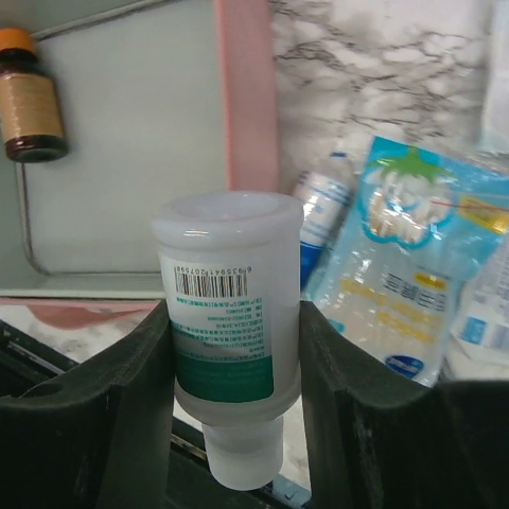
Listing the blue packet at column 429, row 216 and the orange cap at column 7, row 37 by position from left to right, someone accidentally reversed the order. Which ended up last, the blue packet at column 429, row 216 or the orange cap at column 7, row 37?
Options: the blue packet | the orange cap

the orange cap

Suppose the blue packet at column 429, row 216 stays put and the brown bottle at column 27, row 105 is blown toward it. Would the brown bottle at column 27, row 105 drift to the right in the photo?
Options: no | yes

yes

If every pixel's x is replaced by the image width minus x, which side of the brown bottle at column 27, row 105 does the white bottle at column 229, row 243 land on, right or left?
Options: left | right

left

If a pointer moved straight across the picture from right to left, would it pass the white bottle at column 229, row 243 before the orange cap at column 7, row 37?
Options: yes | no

yes

